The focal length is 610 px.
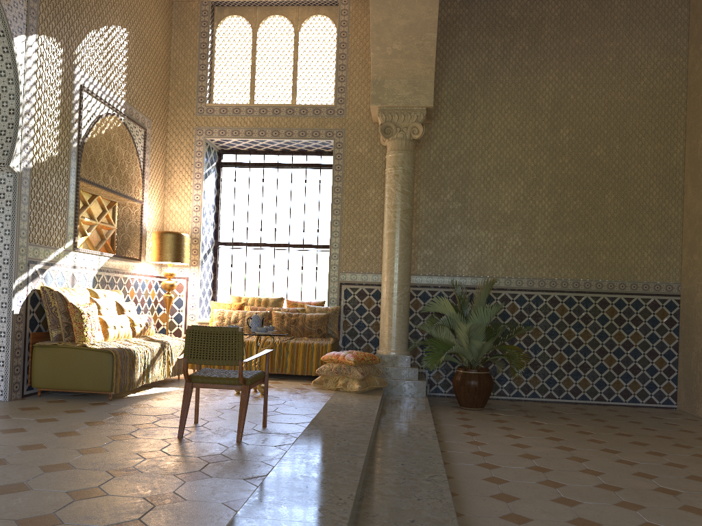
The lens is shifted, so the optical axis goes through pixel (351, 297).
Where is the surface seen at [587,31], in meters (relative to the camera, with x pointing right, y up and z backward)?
(4.87, 5.47, -12.47)

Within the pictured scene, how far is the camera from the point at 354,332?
1281cm

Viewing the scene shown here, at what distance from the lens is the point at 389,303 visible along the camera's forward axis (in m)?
11.9

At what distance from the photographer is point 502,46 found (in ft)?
41.4

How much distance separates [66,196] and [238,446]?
218 inches

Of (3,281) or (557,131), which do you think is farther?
(557,131)

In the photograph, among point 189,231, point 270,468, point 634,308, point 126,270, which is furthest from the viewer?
point 189,231

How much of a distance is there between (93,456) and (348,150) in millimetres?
8918

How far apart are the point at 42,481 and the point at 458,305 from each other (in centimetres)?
812

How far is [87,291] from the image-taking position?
9774mm

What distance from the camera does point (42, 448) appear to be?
5785mm

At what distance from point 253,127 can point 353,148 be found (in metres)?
2.22

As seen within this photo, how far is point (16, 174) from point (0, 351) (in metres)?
2.40

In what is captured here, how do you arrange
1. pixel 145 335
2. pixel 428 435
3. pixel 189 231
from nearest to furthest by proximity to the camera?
pixel 428 435, pixel 145 335, pixel 189 231

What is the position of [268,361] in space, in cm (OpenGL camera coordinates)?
(-98, -77, -720)

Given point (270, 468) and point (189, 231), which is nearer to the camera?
point (270, 468)

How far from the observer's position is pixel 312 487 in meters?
4.91

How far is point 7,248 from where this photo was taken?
823 cm

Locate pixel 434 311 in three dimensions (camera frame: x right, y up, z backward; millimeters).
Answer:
(1603, -278, -11684)

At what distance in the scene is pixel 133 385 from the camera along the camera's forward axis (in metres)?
8.99

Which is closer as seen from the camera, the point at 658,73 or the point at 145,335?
the point at 145,335

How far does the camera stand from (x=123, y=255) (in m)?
11.8

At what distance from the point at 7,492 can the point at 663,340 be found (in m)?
11.8
